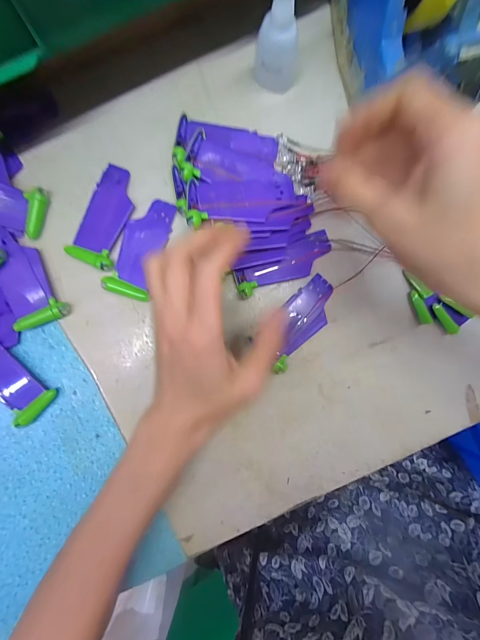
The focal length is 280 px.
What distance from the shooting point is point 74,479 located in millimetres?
255

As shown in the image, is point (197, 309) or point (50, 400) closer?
point (197, 309)

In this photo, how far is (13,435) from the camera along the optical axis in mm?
254

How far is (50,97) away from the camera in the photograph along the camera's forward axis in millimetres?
252

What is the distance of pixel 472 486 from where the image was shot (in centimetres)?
32.7

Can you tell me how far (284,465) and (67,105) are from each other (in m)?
0.384

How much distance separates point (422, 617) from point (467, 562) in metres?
0.166

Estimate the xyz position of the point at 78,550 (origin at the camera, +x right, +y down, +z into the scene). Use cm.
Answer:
(-11.2, 15.9, 19.6)

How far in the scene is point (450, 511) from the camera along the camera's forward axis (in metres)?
0.320

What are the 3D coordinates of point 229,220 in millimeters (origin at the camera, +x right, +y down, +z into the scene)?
(-9, -83, 237)

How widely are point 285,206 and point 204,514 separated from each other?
0.920ft

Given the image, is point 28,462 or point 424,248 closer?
point 424,248

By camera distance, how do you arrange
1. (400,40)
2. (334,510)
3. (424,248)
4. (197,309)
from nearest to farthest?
(424,248)
(197,309)
(400,40)
(334,510)

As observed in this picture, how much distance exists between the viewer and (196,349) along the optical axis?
17.5 cm

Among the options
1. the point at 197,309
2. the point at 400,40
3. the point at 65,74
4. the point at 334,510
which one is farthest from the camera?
the point at 334,510

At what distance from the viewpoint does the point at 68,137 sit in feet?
0.845

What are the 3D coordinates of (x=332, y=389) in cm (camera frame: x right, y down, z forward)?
(8.4, 6.4, 26.0)

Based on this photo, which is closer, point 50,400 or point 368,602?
point 368,602

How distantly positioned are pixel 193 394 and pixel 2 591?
0.274 m

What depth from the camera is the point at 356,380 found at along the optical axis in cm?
26.0

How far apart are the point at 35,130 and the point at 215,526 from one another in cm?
39.2

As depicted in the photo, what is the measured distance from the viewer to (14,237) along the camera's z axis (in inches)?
9.93

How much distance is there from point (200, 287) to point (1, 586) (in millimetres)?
328
